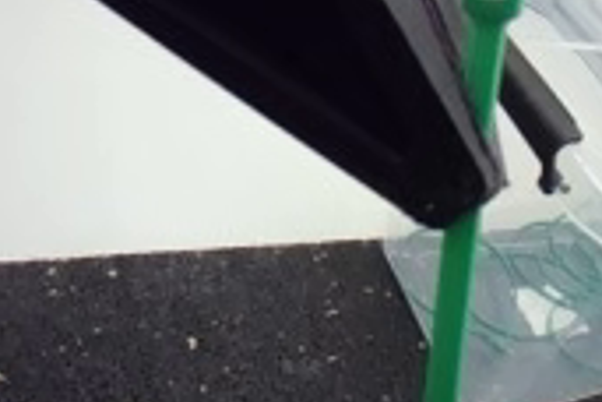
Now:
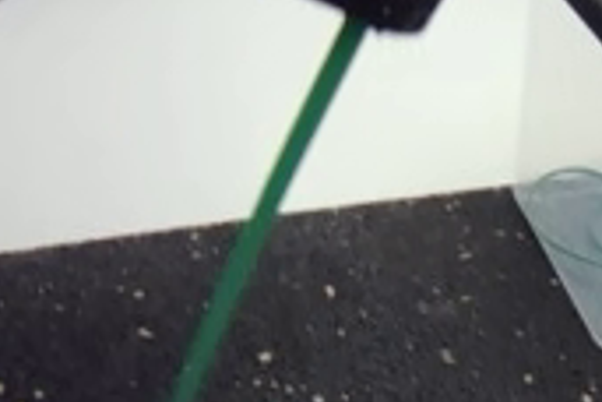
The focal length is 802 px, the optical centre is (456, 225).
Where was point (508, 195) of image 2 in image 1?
[377, 250]
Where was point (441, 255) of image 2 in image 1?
[307, 310]
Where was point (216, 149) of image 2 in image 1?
[75, 177]
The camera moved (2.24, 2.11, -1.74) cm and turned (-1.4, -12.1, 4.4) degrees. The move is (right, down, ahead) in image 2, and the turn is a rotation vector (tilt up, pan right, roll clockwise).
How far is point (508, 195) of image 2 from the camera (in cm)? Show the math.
Match in image 1: (377, 250)
Lens distortion: small
Corrected for the turn = (377, 250) rotated by (1.4, 12.1, -4.4) degrees = (548, 230)
Disparity in x = 548 - 508 = 40 px
Pixels from centre = 548 - 456 = 92 px
Depth = (focal length * move right - pixels from centre * move ahead) / disparity = (802 * 2.24 - 92 * (-1.74)) / 40 = (1796.48 - (-160.08)) / 40 = 1956.56 / 40 = 48.9 cm
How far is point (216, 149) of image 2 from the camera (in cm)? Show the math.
Match in image 1: (75, 177)
Lens distortion: too large to triangulate
Estimated depth ~ 49.4 cm
